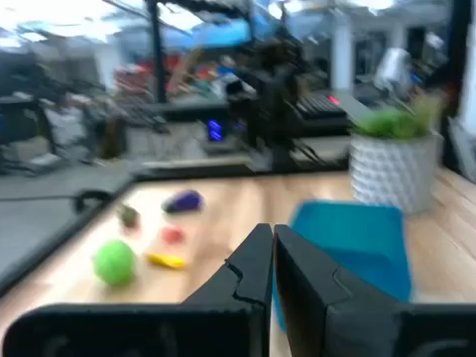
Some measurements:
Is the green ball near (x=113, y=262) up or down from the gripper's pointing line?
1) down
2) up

1

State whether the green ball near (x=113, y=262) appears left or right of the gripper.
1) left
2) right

1

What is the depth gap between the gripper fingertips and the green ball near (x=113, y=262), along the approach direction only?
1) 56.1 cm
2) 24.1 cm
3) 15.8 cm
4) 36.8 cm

2

